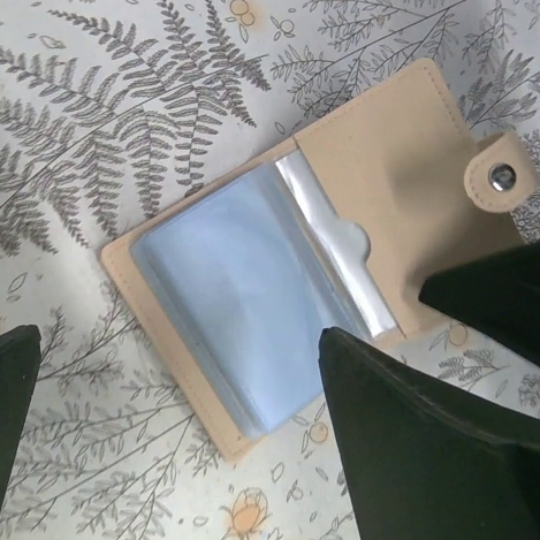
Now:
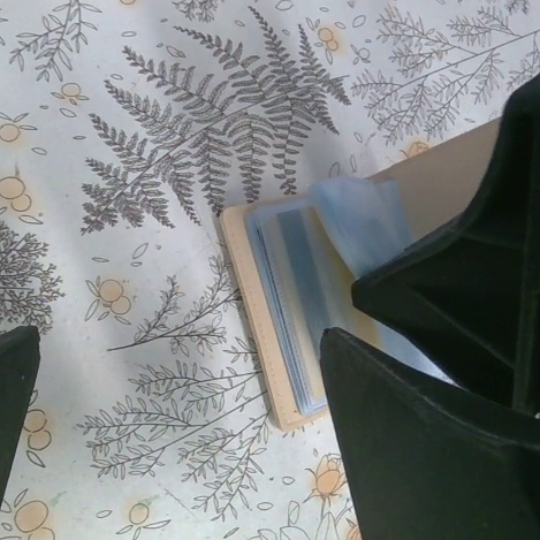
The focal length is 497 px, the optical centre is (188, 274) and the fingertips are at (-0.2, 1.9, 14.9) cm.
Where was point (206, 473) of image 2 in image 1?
[105, 522]
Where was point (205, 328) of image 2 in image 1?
[98, 364]
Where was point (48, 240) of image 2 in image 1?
out of view
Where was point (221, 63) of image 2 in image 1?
[110, 52]
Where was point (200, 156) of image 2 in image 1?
[87, 165]
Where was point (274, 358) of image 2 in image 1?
[199, 387]
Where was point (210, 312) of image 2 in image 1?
[104, 345]
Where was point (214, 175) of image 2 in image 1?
[104, 187]
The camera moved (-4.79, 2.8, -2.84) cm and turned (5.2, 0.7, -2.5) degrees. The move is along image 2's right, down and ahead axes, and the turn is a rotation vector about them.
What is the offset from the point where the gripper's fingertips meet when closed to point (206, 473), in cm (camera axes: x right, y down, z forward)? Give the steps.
In image 1: (105, 522)
Lens distortion: small
Without the rotation = (105, 522) rotated by (-5.2, -0.7, 2.5) degrees = (82, 578)
Shift in x = 82 - 206 = -124 px
Pixels from centre = 82 - 188 = -106 px
Depth = (focal length * move right - pixels from centre * move ahead) / shift = (497 * (-4.79) - (-106) * (-2.84)) / (-124) = (-2380.63 - 301.04) / (-124) = -2681.67 / (-124) = 21.6 cm
Right of the camera = (x - centre x) * depth / focal length = (206 - 188) * 21.6 / 497 = 0.8 cm
Down from the camera = (y - centre y) * depth / focal length = (473 - 274) * 21.6 / 497 = 8.6 cm
From the fingertips = (right, down, depth) - fingertips = (0.8, 8.6, 21.6) - (-0.2, 1.9, 14.9) = (1.0, 6.7, 6.7) cm
Is that point where the fingertips would close? no
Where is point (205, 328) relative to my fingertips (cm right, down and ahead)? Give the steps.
In image 1: (98, 364)
Lens distortion: small
Without the rotation = (98, 364) rotated by (-5.2, -0.7, 2.5) degrees = (85, 407)
Shift in x = 85 - 205 = -120 px
Pixels from centre = 85 - 188 = -103 px
Depth = (focal length * move right - pixels from centre * move ahead) / shift = (497 * (-4.79) - (-103) * (-2.84)) / (-120) = (-2380.63 - 292.52) / (-120) = -2673.15 / (-120) = 22.3 cm
Right of the camera = (x - centre x) * depth / focal length = (205 - 188) * 22.3 / 497 = 0.8 cm
Down from the camera = (y - centre y) * depth / focal length = (328 - 274) * 22.3 / 497 = 2.4 cm
From the fingertips = (right, down, depth) - fingertips = (0.8, 2.4, 22.3) - (-0.2, 1.9, 14.9) = (1.0, 0.5, 7.4) cm
Is that point where the fingertips would close? no
